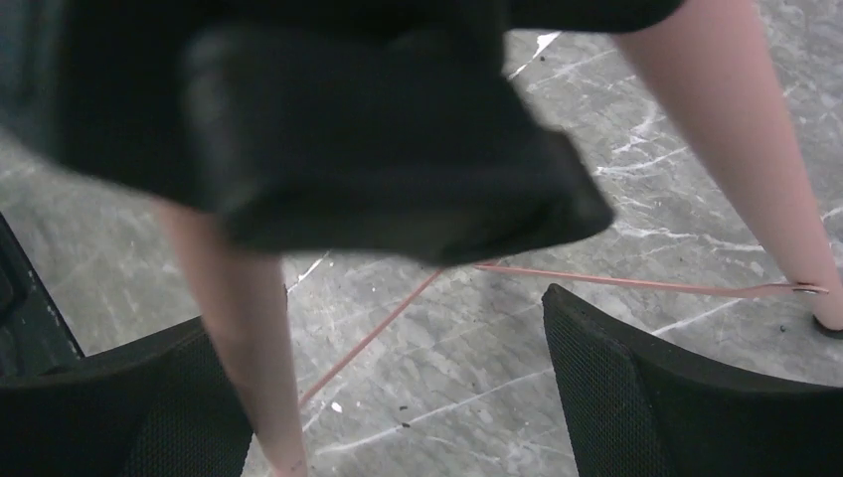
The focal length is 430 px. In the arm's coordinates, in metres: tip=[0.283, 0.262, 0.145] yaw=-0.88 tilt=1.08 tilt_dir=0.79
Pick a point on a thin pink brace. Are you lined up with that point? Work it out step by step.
Thin pink brace: pixel (773, 288)
Spot straight below the gripper: (460, 307)
Offset right in the picture ≈ 0.187 m
Offset up in the picture ≈ 0.010 m
Picture right, in the arm's axes = (cos(yaw), sin(yaw)) = (cos(-0.88), sin(-0.88)) = (0.637, -0.771)
Picture up, in the arm's axes = (-sin(yaw), cos(yaw)) = (0.771, 0.637)
Move = offset right · picture right + offset up · picture up = 0.187 · (0.637, -0.771) + 0.010 · (0.771, 0.637) = (0.127, -0.138) m
Goal = tip + move = (0.283, 0.262) + (0.127, -0.138) = (0.410, 0.124) m
Length of the move = √(0.127² + (-0.138)²) = 0.188 m
Lined up (within 0.02 m)? 0.188 ≥ 0.02, so no
